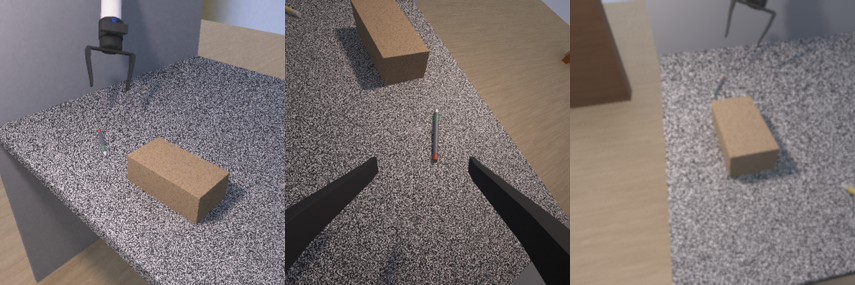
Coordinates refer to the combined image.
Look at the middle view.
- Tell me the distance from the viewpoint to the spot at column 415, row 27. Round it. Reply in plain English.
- The camera depth at the spot at column 415, row 27 is 0.4 m.
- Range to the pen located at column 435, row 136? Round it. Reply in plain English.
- The pen located at column 435, row 136 has a depth from the camera of 0.3 m.
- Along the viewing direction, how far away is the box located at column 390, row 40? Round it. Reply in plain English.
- The range from the camera to the box located at column 390, row 40 is 0.3 m.
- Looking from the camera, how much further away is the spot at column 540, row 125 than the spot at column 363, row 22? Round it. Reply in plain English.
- The front-to-back separation from the spot at column 363, row 22 back to the spot at column 540, row 125 is 1.2 m.
